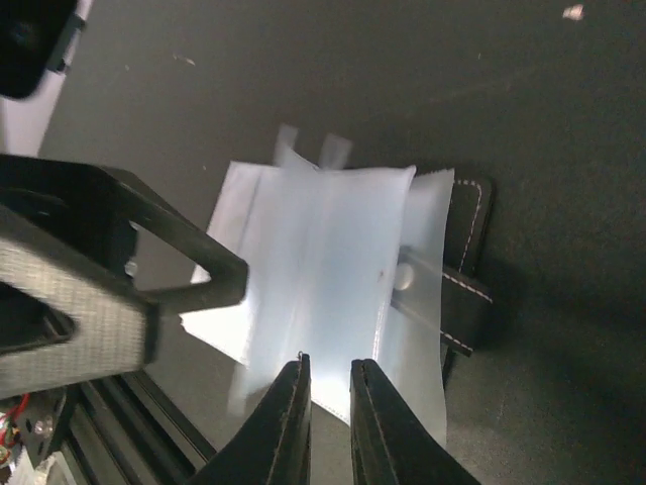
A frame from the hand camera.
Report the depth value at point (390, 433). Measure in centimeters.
About 6.1 cm.
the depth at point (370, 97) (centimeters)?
About 18.9 cm.
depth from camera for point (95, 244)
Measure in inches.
About 6.1 in.
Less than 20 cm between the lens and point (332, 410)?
Yep.
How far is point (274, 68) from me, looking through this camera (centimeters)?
About 24.3 cm.
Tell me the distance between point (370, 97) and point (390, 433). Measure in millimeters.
About 163 mm.
